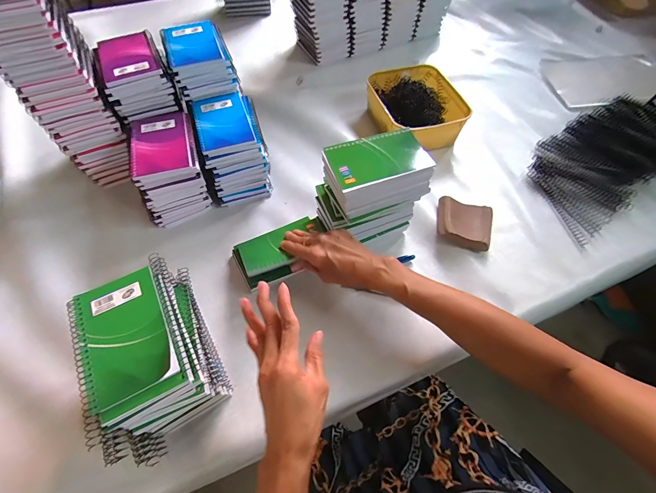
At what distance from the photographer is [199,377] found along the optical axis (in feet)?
1.013

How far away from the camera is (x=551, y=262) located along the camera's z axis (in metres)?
0.487

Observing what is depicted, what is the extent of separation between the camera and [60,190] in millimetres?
569

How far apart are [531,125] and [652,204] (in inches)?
10.40

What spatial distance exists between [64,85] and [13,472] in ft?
1.613

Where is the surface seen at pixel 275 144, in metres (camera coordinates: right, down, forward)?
(-0.108, -0.205, 0.639)

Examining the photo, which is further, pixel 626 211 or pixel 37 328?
pixel 626 211

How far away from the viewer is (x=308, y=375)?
0.303 metres

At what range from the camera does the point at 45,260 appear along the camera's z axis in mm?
490

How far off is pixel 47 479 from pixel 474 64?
113.6 centimetres

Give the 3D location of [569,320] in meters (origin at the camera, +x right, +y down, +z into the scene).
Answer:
(1.015, 0.312, 1.338)

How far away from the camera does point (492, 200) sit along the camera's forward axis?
1.861 feet

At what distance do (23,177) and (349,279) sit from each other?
0.646 m

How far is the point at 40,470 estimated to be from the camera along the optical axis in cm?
34.6

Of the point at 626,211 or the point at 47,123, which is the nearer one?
the point at 47,123

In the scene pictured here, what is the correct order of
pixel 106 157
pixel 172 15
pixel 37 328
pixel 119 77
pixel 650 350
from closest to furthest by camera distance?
1. pixel 37 328
2. pixel 119 77
3. pixel 106 157
4. pixel 172 15
5. pixel 650 350

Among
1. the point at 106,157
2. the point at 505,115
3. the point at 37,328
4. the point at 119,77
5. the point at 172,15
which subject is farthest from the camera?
the point at 172,15

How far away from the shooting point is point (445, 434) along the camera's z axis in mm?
515

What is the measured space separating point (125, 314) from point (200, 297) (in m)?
0.130

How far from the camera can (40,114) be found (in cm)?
45.3

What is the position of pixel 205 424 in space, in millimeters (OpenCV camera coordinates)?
(-144, 210, 365)

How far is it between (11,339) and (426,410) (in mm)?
646

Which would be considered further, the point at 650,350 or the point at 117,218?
the point at 650,350
